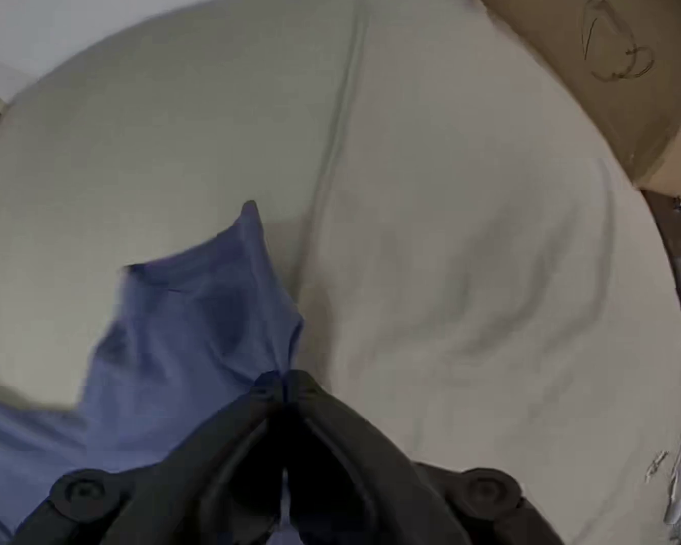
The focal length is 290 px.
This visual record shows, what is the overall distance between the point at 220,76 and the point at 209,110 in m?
0.07

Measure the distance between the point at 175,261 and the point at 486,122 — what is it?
0.31 m

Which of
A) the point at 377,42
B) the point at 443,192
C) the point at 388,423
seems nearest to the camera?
the point at 388,423

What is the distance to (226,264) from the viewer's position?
183 mm

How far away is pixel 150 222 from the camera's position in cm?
20.1

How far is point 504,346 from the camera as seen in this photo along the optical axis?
0.17 metres

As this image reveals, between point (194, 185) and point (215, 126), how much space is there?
0.07m

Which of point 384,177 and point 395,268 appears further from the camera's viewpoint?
point 384,177

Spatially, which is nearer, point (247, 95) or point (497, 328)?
point (497, 328)

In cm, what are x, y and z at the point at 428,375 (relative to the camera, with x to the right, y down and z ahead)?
(5.6, 6.3, 16.8)

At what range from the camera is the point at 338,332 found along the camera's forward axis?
176mm

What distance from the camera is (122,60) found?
0.33m

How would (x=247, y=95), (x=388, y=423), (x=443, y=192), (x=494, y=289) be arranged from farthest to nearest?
(x=247, y=95)
(x=443, y=192)
(x=494, y=289)
(x=388, y=423)

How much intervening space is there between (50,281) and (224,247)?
0.20m

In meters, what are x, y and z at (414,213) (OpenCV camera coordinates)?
(0.055, -0.041, 0.205)

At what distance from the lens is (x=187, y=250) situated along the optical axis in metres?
0.19

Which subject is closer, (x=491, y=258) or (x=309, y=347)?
(x=309, y=347)

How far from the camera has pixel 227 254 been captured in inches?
7.24

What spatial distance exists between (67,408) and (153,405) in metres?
0.09

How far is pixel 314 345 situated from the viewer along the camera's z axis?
17.2 cm

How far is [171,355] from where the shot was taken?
164mm

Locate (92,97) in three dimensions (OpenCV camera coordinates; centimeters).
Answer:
(-39.2, -29.0, 29.0)

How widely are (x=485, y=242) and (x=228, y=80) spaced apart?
316 millimetres
